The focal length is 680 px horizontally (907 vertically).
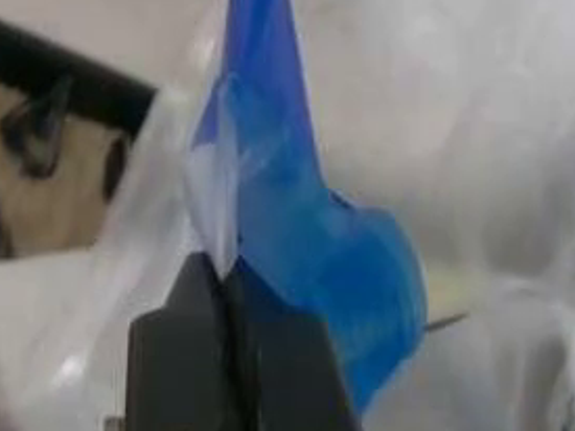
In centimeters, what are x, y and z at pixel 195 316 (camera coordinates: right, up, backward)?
(-1.6, -1.3, -11.7)

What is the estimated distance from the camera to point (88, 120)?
605mm

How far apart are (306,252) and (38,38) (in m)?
0.459

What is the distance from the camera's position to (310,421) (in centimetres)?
10.0

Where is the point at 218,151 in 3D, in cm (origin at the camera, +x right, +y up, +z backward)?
(-1.4, 0.9, -13.8)

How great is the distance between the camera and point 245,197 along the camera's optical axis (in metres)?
0.139

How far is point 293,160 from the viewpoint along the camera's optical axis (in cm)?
14.4

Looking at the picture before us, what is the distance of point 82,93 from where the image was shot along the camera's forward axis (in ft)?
1.912

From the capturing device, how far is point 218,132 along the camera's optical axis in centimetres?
13.9

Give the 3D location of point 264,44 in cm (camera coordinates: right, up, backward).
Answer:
(-0.5, 2.6, -14.5)

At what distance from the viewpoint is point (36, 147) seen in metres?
0.556

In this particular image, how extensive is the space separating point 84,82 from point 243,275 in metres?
0.486

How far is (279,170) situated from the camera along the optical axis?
0.142 meters

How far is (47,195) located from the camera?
21.75 inches
